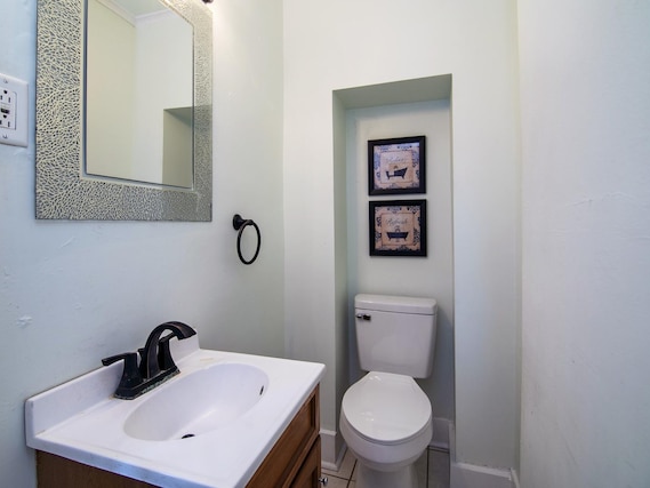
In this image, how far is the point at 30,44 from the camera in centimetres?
58

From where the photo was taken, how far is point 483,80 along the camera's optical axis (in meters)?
1.49

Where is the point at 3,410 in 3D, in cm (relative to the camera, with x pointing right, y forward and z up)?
(-60, 54, -31)

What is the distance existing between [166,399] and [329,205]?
46.4 inches

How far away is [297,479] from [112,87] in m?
1.11

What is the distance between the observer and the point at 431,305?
1.67 meters

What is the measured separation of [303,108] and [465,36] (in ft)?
2.81

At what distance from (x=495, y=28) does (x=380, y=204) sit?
991 mm

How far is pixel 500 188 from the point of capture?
4.84ft

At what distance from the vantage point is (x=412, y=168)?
1.88 metres

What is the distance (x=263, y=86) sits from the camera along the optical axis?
153 cm

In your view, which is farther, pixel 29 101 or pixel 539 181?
pixel 539 181

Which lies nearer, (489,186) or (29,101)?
(29,101)

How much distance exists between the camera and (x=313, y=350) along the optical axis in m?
1.72

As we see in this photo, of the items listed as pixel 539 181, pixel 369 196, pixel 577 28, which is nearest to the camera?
pixel 577 28

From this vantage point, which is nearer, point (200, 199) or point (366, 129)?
point (200, 199)

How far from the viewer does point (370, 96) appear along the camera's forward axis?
1784 millimetres

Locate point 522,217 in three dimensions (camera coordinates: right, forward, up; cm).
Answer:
(76, 123, 10)

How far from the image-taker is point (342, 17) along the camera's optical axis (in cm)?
167

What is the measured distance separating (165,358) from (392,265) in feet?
4.61

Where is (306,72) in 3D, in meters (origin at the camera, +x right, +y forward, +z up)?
(-0.11, 1.72, 0.96)

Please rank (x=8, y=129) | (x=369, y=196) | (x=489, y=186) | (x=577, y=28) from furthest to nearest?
(x=369, y=196)
(x=489, y=186)
(x=577, y=28)
(x=8, y=129)

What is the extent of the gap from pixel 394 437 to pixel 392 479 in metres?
0.29
